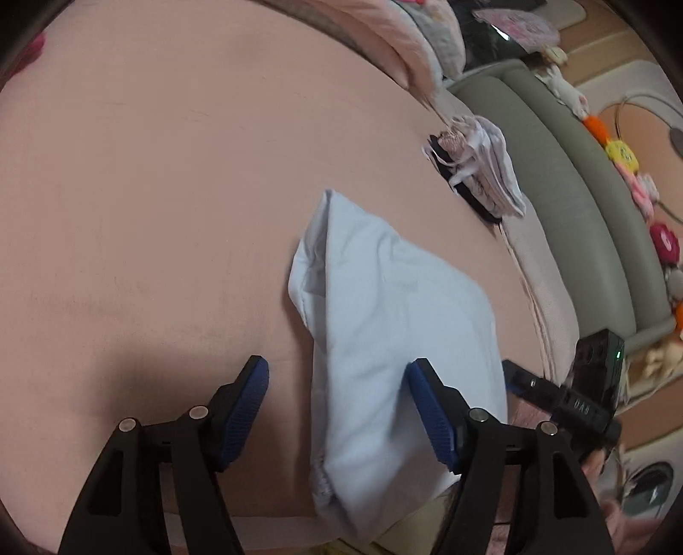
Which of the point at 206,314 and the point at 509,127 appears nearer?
the point at 206,314

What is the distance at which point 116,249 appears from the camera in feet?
0.270

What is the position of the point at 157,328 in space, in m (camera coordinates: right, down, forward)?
(-0.072, 0.015, 0.087)

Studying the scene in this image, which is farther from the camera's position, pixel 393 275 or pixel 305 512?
pixel 393 275

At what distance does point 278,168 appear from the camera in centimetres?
15.6

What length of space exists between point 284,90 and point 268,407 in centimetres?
26.3

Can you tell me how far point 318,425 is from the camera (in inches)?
4.01

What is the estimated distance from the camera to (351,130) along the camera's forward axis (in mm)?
239

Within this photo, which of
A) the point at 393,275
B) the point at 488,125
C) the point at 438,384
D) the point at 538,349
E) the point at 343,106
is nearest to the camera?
the point at 438,384

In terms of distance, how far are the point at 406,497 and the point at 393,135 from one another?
38.2 centimetres

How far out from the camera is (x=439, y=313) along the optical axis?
149 mm

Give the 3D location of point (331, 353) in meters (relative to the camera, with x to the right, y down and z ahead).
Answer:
(-0.002, 0.025, 0.102)

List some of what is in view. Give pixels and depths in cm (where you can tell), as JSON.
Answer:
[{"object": "grey-green headboard", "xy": [576, 192]}, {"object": "folded light blue garment", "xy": [393, 341], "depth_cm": 11.9}, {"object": "pink bed sheet", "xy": [149, 192], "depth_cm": 9.8}]

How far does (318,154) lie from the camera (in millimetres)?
188

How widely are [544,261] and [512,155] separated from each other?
600mm

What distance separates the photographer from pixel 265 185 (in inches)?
5.69

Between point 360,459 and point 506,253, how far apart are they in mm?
560

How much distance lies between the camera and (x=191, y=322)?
97 mm
